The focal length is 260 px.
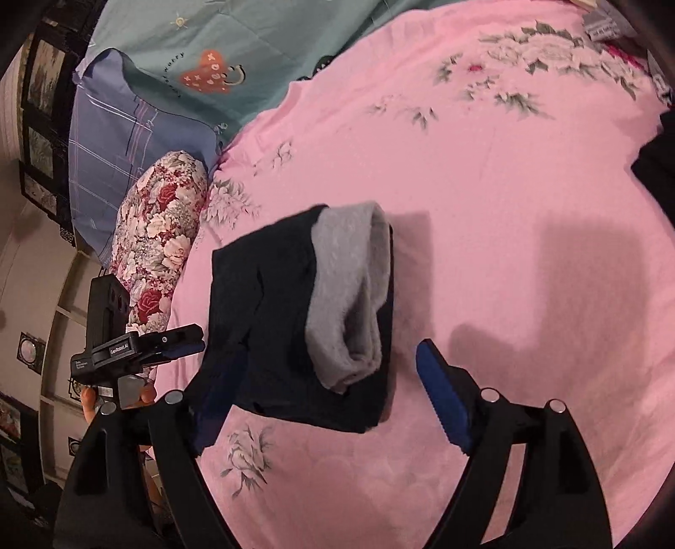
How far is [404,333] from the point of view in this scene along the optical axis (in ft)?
0.527

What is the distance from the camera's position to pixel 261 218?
362mm

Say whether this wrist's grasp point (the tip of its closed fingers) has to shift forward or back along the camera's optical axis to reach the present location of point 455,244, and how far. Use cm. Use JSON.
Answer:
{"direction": "forward", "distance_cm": 3.3}

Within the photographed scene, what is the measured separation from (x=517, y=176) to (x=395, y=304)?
13.3 cm

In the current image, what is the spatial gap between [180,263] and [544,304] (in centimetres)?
65.5

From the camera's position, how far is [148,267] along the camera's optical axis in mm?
493

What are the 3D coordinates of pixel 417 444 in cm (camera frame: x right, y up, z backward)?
(4.8, -9.8, -12.1)

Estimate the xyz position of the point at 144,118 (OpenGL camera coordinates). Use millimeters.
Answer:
(-552, 457, -494)

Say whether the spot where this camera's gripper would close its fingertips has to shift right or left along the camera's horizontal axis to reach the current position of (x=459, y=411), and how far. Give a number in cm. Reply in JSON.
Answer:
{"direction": "right", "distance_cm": 3.9}

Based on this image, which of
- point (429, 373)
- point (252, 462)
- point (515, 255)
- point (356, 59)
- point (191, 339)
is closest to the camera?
point (429, 373)

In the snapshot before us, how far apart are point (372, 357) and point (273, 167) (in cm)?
36.9

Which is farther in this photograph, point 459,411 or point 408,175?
point 408,175

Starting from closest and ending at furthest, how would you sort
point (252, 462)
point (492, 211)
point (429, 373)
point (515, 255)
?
point (429, 373) < point (515, 255) < point (492, 211) < point (252, 462)

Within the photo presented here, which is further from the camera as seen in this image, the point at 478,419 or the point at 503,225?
the point at 503,225

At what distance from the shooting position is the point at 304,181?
0.324 meters

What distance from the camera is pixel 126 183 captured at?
75.3 cm

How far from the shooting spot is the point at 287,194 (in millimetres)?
341

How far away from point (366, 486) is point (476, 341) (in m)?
0.114

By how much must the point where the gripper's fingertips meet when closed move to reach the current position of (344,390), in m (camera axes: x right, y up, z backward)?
(0.005, -0.032, -0.014)

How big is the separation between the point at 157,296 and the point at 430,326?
0.572m

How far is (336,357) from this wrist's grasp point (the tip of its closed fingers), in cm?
0.6

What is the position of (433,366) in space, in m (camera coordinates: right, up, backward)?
(0.039, -0.036, -0.093)

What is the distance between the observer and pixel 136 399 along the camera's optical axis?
0.193m

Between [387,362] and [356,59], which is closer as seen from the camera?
[387,362]

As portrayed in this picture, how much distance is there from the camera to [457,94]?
205mm

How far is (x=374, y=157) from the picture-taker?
0.253 meters

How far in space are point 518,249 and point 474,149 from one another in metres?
0.102
